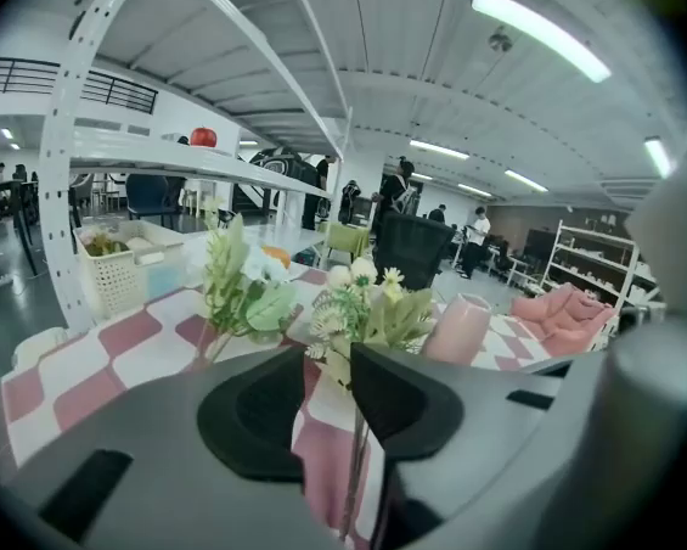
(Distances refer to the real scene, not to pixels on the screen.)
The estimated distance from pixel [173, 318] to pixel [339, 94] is 173.7 cm.
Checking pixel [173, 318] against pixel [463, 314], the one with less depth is pixel [463, 314].
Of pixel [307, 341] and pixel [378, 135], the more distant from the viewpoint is pixel [378, 135].
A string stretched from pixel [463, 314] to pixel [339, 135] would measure 482.6 cm.
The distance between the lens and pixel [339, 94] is 106.0 cm.
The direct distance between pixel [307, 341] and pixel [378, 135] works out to 486.0 cm.
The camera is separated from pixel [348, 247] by 251.2 cm.
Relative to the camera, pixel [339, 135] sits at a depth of 364.7 cm.
